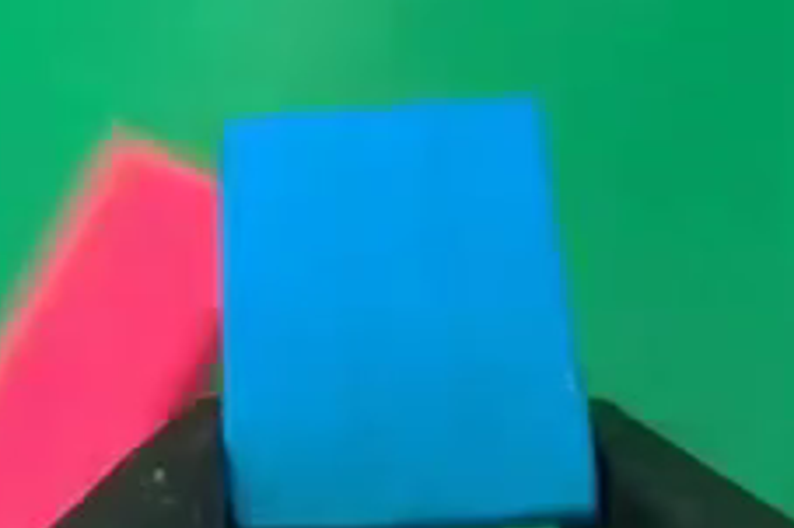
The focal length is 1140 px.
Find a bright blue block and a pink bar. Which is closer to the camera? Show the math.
Bright blue block: at (407, 417), depth ≈ 8.7 cm
Pink bar: at (96, 365), depth ≈ 13.8 cm
Comparison: 8.7 < 13.8
Answer: bright blue block
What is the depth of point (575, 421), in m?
0.087
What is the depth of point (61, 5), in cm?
17.6
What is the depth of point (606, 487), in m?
0.088
